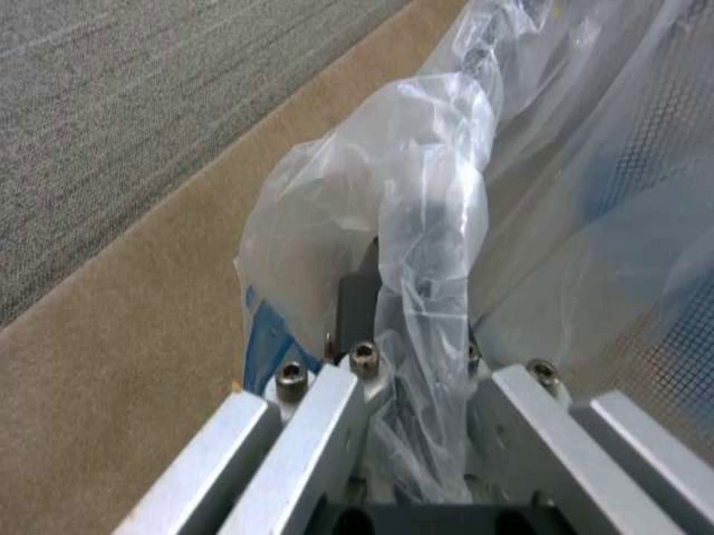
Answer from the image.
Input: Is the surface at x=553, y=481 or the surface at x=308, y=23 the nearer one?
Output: The surface at x=553, y=481
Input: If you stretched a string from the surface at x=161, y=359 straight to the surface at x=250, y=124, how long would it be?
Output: 0.321 m
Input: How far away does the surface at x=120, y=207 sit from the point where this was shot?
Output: 0.474 m
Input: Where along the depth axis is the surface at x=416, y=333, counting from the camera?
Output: 0.102 m
